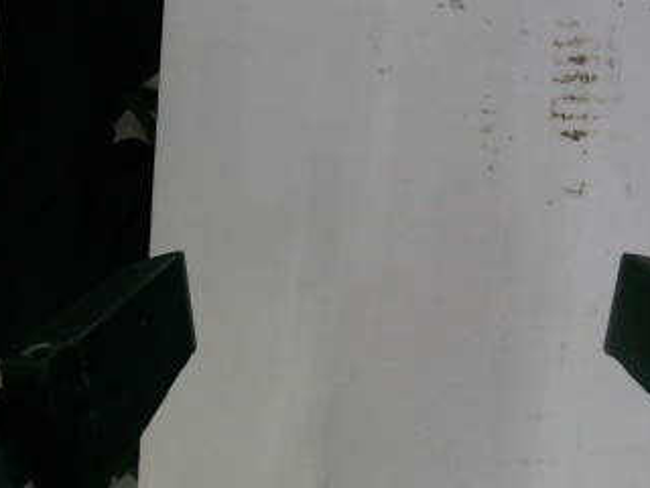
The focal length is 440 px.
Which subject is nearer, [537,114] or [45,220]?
[537,114]

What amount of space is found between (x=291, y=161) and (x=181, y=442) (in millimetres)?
165

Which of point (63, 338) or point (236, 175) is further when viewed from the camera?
point (236, 175)

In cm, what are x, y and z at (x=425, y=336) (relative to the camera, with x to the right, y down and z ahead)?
(5.8, 5.3, 24.9)

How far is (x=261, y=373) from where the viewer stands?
0.25 m

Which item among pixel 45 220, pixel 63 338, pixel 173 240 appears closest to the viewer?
pixel 63 338

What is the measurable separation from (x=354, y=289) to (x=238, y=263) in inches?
2.58

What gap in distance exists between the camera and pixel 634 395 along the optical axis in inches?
9.96

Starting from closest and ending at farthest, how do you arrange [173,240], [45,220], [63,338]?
[63,338], [173,240], [45,220]

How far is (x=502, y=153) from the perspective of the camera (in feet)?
0.82

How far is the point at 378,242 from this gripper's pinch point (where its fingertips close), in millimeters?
138

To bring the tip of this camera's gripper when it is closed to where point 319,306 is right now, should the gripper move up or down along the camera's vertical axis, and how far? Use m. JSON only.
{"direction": "down", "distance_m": 0.028}

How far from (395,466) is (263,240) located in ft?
0.49

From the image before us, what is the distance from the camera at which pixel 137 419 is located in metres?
0.08

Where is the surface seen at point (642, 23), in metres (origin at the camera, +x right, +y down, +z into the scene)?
(0.194, -0.135, 0.254)

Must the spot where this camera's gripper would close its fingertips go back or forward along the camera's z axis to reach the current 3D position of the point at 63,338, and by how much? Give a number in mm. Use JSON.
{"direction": "back", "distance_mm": 48}

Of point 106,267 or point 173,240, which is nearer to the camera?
point 173,240

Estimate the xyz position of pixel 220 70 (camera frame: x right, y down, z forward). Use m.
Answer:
(-0.057, -0.095, 0.246)

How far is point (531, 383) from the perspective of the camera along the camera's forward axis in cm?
25.1

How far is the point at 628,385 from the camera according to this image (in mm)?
253

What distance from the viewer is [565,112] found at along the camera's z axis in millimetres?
252

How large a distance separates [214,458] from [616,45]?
33.6 centimetres

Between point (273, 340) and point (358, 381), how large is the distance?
53mm

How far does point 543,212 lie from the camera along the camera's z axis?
0.25 meters

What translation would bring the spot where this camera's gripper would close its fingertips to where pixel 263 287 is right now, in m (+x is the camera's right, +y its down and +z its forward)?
(-0.051, 0.018, 0.135)

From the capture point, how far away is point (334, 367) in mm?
248

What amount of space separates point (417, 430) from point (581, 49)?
245 mm
